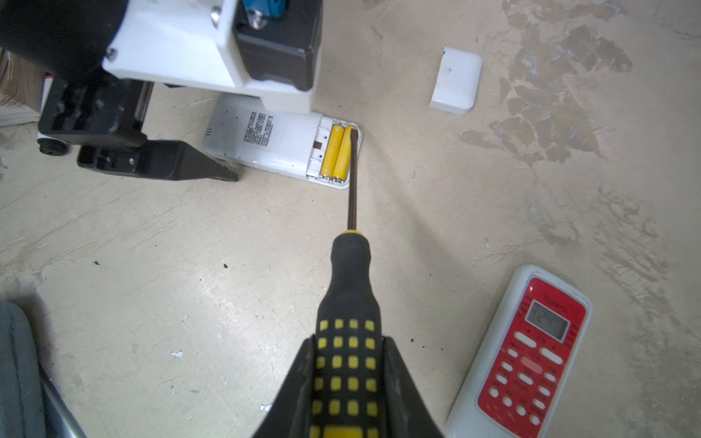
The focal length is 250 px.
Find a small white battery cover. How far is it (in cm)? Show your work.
Pixel: (455, 81)
Opposite edges: (450, 112), (465, 51)
Size in the image = sqrt((465 - 450)**2 + (112 - 51)**2) = 63 px
Physical size ~ 5.3 cm
Depth = focal length * physical size / size in the image = 250 * 5.3 / 63 = 21.0 cm
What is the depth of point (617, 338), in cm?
18.5
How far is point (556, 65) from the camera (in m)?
0.227
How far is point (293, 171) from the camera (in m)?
0.201
